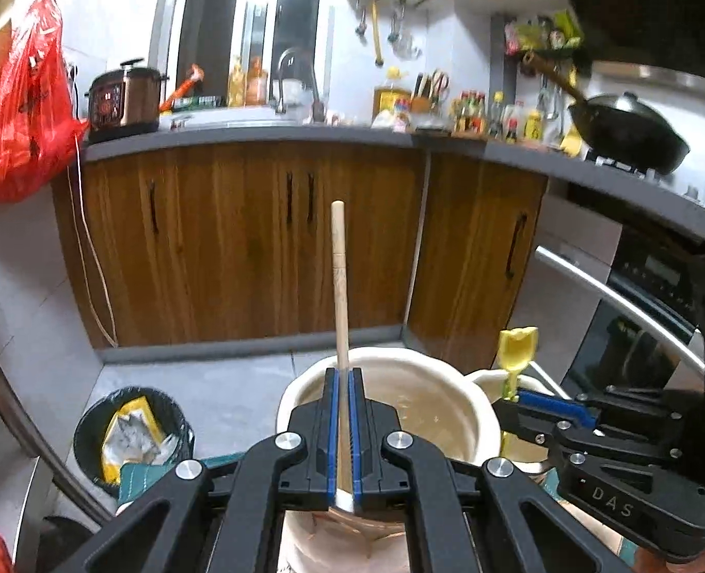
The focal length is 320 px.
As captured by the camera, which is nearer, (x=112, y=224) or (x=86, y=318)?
(x=112, y=224)

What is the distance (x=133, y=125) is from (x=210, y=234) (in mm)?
474

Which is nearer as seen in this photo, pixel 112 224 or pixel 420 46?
pixel 112 224

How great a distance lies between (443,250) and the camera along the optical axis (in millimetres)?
932

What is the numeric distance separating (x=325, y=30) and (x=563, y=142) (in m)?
1.188

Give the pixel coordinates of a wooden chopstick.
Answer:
(339,284)

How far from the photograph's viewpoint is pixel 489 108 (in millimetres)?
1072

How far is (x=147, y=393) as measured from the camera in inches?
21.36

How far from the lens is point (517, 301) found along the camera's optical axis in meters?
0.645

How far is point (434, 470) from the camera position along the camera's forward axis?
2.57 inches

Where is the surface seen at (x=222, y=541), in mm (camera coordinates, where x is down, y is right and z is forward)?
(48, -24, 42)

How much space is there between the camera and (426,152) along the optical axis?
939mm

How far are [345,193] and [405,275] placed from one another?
371 mm

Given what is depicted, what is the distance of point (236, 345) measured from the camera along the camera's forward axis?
1055 millimetres

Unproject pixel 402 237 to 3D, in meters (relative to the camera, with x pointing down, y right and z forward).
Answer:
(-0.164, 0.169, 1.051)

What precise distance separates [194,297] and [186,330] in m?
0.137

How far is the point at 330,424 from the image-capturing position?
8.7cm

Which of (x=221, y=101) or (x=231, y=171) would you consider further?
(x=221, y=101)

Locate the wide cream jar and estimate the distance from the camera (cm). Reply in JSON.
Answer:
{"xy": [468, 418], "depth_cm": 12.0}
